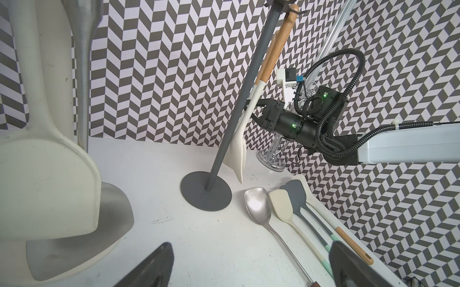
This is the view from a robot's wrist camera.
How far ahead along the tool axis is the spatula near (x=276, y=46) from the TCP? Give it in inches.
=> 12.3 inches ahead.
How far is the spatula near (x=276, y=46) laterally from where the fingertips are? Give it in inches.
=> Roughly 2.5 inches to the right for the spatula near (x=276, y=46).
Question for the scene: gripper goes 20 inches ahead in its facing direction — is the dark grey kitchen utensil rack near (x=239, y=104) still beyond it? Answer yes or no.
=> no
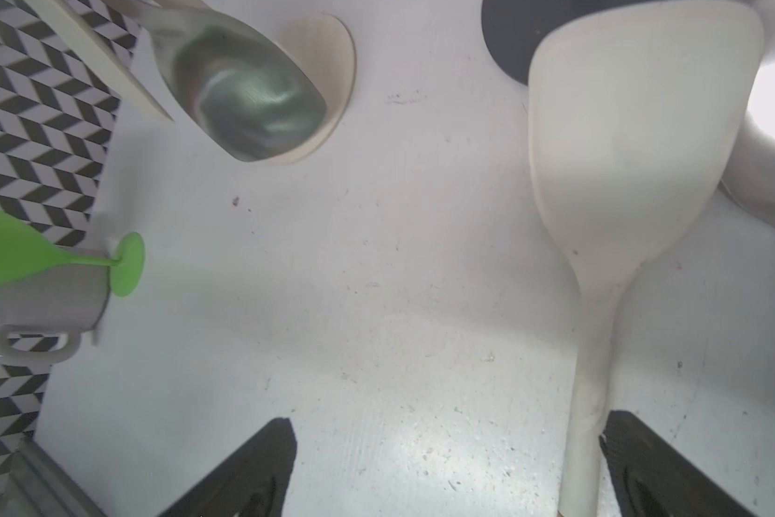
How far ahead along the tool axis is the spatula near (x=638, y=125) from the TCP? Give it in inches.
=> 4.2 inches ahead.
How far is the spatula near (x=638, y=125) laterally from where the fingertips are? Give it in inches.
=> Roughly 4.1 inches to the right for the spatula near (x=638, y=125).
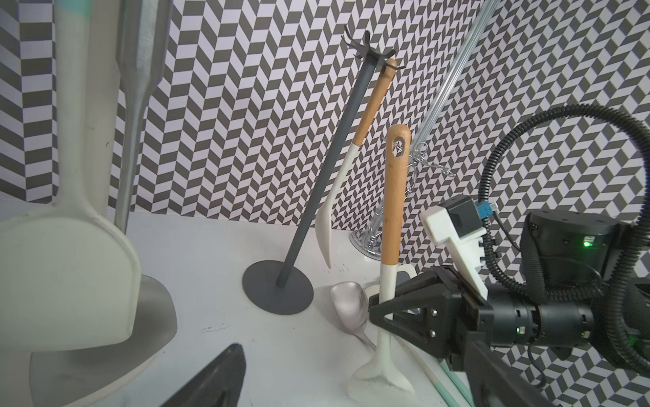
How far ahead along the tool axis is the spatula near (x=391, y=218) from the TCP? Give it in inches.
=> 5.3 inches ahead.
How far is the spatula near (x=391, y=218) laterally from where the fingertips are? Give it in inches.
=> Roughly 1.8 inches to the right for the spatula near (x=391, y=218).
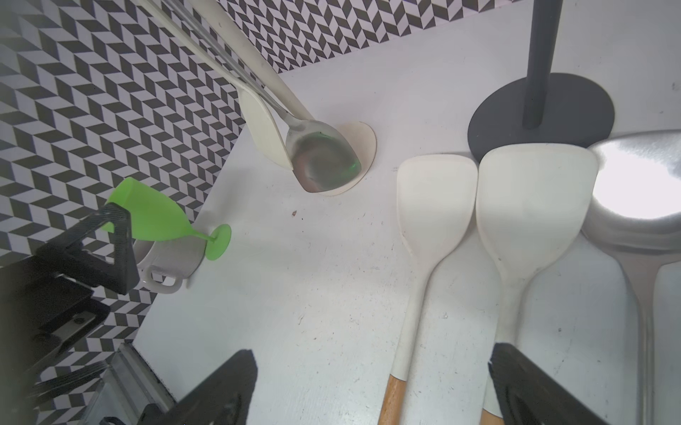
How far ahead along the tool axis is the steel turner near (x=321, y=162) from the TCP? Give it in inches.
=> 10.8 inches ahead.
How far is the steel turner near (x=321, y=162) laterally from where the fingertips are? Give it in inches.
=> Roughly 1.9 inches to the left for the steel turner near (x=321, y=162).
